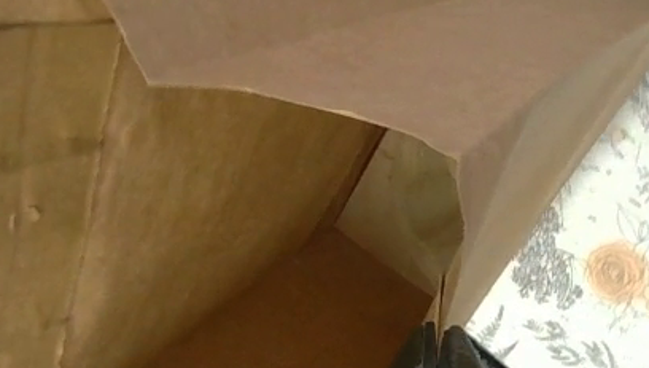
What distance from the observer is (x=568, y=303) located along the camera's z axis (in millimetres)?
435

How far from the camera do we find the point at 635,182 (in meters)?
0.39

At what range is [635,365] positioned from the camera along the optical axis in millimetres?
419

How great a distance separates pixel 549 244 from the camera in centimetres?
43.2
